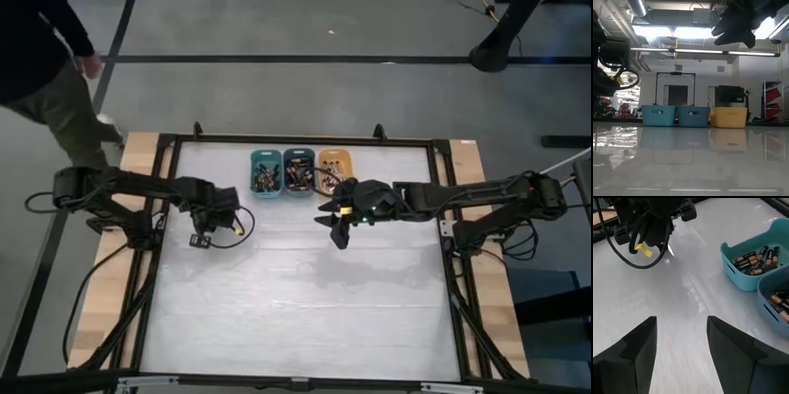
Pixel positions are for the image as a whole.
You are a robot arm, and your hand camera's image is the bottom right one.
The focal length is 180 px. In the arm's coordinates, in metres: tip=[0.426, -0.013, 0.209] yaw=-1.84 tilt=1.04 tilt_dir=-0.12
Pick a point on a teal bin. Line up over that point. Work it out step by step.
Teal bin: pixel (770, 250)
Where the gripper would land: (707, 387)
Error right in the picture ≈ 0.165 m
Error up in the picture ≈ 0.244 m
Picture right, in the arm's axes = (cos(yaw), sin(yaw)) = (cos(-1.84), sin(-1.84)) = (-0.266, -0.964)
Picture up, in the arm's axes = (-sin(yaw), cos(yaw)) = (0.964, -0.266)
Move = error right · picture right + error up · picture up = 0.165 · (-0.266, -0.964) + 0.244 · (0.964, -0.266) = (0.191, -0.224) m
New position = tip + move = (0.426, -0.013) + (0.191, -0.224) = (0.617, -0.237) m
Length of the move = √(0.191² + (-0.224)²) = 0.294 m
Lined up before the move (within 0.02 m)? 0.294 ≥ 0.02, so no
